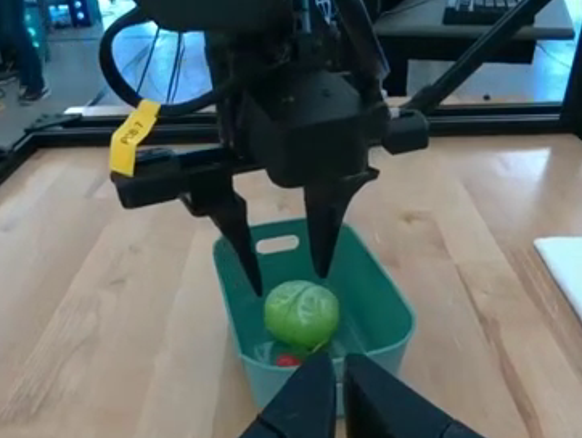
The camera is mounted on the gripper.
The real-world width of the light green round toy is close to 4.8 centimeters.
